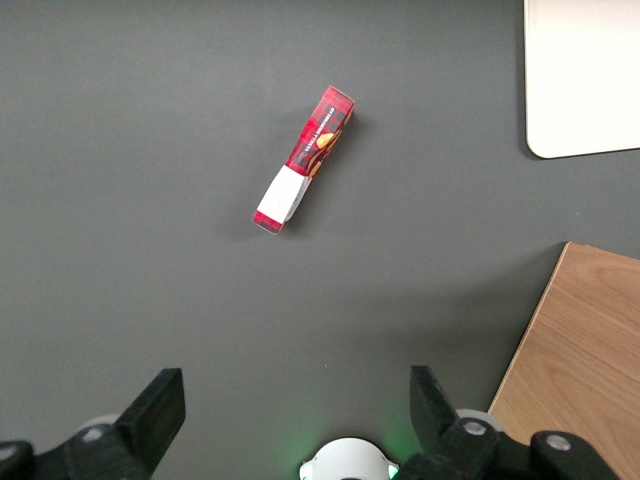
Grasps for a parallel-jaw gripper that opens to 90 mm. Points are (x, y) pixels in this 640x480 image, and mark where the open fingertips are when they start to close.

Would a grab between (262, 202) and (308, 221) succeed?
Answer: No

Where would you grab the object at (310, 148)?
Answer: [[285, 152], [319, 173]]

